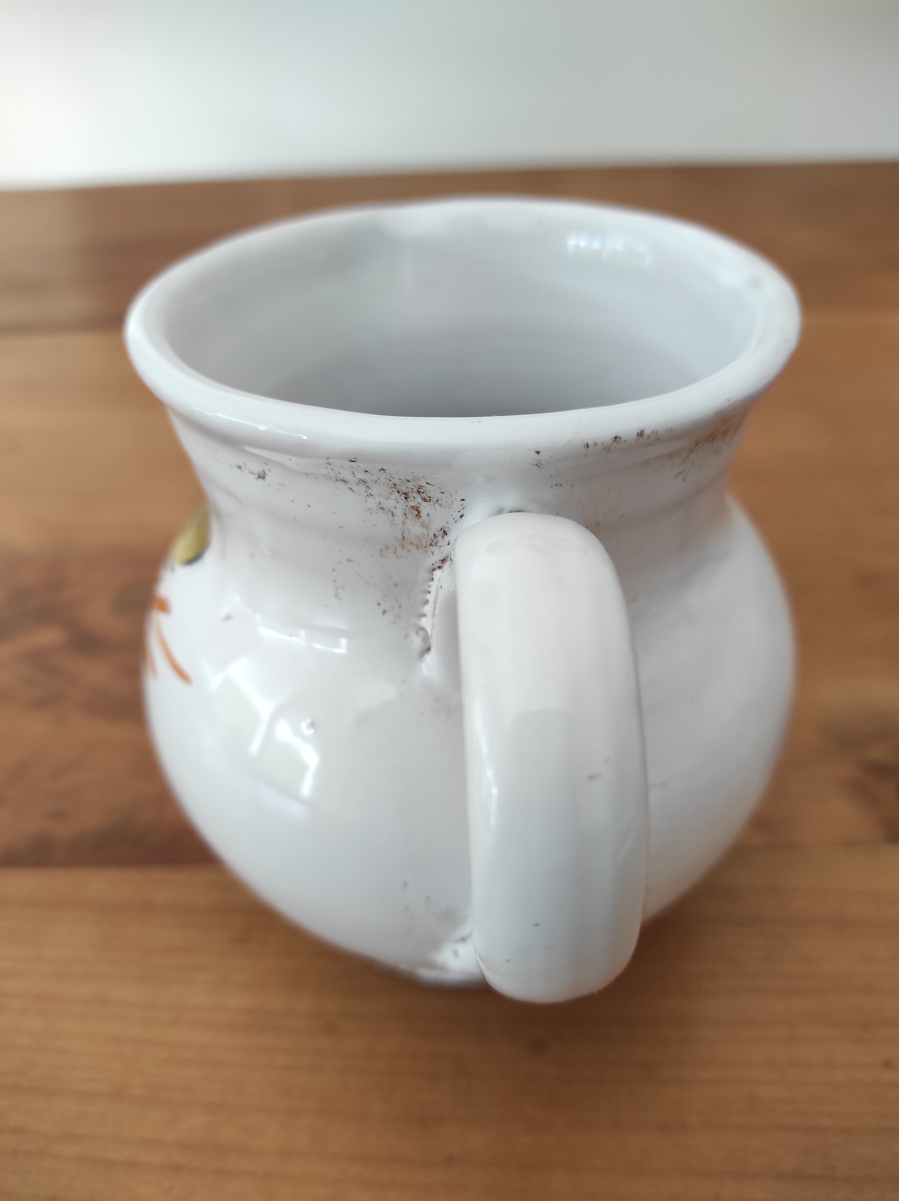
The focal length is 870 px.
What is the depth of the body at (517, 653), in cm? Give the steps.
Opposite edges: (143, 693), (790, 693)
Physical span ≈ 11.3 cm
Span in pixels = 790 − 143 = 647 px
Distance from the camera = focal length × physical span ÷ span in pixels = 870 × 11.3 ÷ 647 = 15.2 cm
